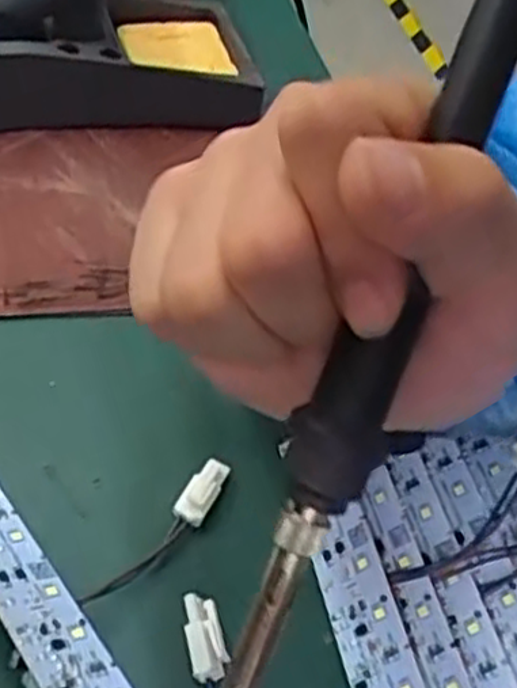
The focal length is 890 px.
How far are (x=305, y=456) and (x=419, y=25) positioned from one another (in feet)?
6.736

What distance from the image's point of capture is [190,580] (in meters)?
0.291

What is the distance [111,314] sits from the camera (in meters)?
0.356

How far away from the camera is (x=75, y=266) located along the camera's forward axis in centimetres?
36.6

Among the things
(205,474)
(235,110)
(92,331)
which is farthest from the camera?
(235,110)

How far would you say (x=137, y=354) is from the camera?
341 mm

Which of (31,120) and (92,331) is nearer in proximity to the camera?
(92,331)

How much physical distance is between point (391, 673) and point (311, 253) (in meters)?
0.148

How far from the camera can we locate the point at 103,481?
12.08 inches

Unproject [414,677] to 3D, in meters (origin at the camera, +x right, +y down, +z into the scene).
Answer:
(0.045, 0.097, 0.262)

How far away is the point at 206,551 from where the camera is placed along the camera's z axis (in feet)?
0.971

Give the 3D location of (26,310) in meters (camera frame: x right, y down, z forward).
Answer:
(-0.092, -0.013, 0.348)

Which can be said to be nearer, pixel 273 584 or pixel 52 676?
pixel 273 584

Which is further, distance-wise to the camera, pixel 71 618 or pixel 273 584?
pixel 71 618

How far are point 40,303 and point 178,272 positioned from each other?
177 mm

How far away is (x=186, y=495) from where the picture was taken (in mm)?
302

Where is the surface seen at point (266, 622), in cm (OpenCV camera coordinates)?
(0.2, 6.3, 20.4)

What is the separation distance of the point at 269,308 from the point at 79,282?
0.191 meters

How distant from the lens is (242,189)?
19.1 cm

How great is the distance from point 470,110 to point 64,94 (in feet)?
0.846

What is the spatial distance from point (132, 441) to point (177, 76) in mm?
194

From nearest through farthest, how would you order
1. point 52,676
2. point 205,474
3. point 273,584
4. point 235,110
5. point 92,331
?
point 273,584 < point 52,676 < point 205,474 < point 92,331 < point 235,110

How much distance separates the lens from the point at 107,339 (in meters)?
0.346
